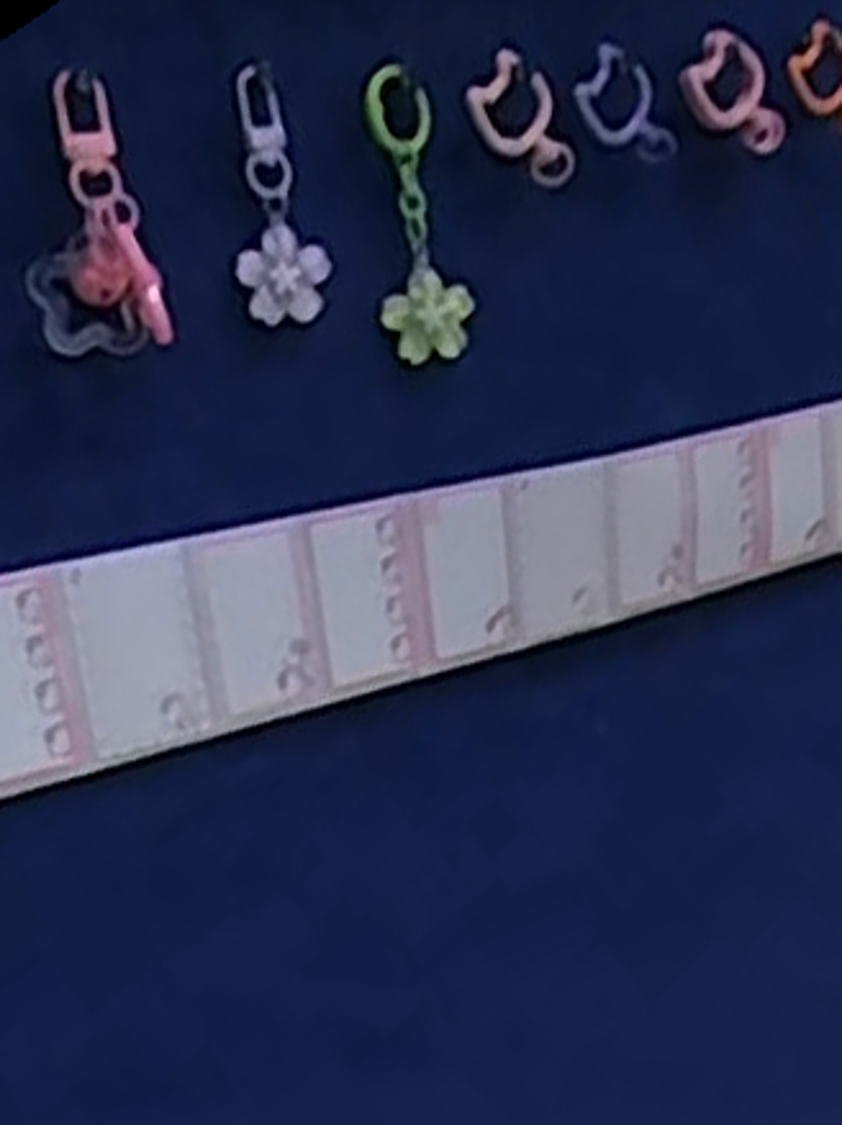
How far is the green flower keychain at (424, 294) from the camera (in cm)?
46.5
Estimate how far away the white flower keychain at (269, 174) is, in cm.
43.8
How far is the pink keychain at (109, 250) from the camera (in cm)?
40.1
